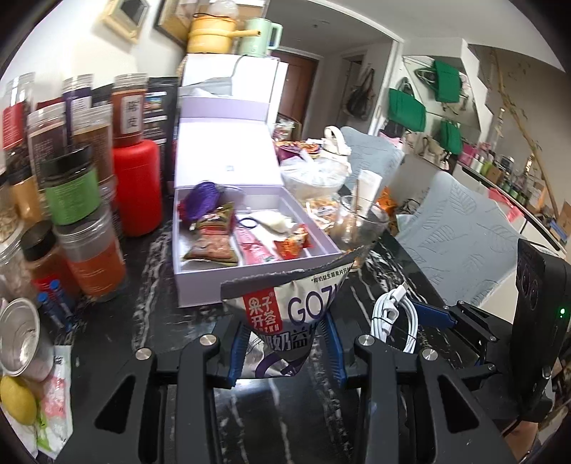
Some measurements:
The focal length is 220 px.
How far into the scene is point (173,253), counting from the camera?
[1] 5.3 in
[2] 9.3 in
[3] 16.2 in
2
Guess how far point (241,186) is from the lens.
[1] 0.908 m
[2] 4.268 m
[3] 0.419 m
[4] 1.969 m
3
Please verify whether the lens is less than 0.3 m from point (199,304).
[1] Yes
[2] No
1
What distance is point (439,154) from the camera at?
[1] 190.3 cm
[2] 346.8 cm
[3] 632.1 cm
1
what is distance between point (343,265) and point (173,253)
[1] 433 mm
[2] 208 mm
2
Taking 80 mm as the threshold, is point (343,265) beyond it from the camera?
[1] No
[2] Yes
2
